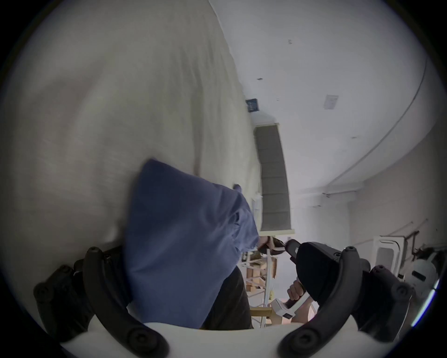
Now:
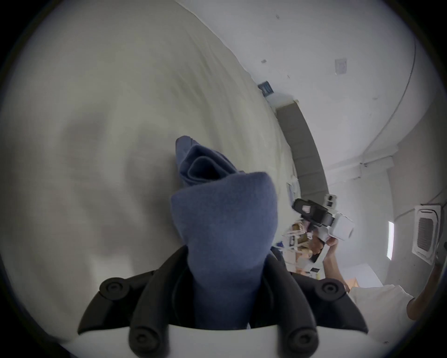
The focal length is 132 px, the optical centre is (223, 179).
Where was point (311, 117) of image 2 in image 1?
[286, 143]
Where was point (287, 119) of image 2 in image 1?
[263, 138]
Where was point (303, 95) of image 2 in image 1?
[286, 119]
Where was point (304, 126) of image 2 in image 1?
[278, 148]
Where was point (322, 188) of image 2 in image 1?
[284, 209]
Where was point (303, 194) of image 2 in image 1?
[264, 211]
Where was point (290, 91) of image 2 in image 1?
[274, 111]
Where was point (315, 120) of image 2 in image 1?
[289, 146]
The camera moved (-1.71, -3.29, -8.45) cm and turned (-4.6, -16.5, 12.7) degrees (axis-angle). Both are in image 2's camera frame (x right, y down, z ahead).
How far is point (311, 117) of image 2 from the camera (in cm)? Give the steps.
In image 1: (286, 143)
Lens distortion: too large to triangulate
Estimated depth ≈ 143.3 cm
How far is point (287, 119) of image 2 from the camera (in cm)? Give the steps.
In image 1: (263, 138)
Lens distortion: too large to triangulate
Estimated depth ≈ 122.7 cm
